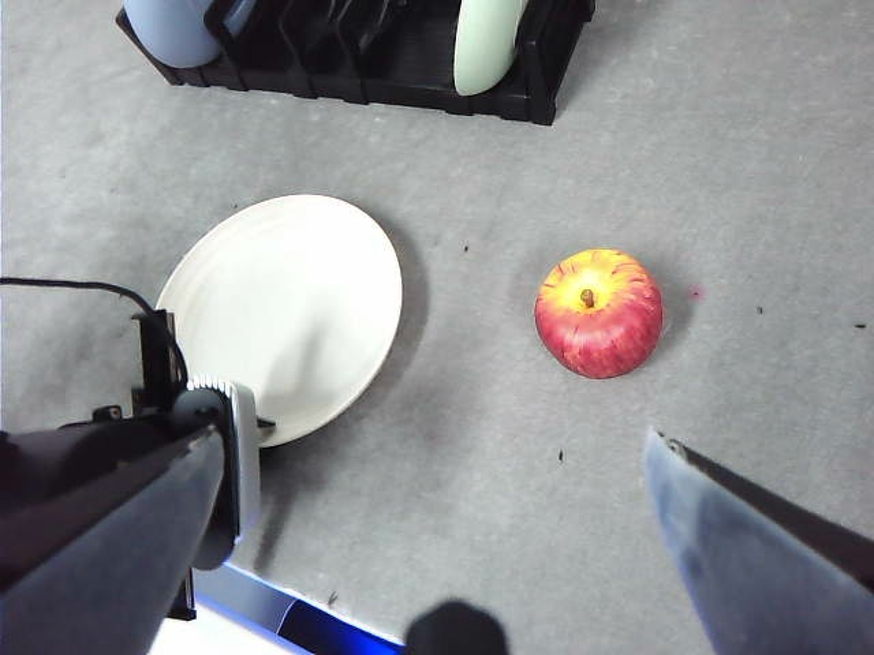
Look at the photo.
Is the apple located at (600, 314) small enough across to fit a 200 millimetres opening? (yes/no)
Yes

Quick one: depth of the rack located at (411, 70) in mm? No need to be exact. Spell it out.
Five hundred twenty-eight millimetres

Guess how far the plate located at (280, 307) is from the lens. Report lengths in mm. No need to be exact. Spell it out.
Four hundred seventy-four millimetres

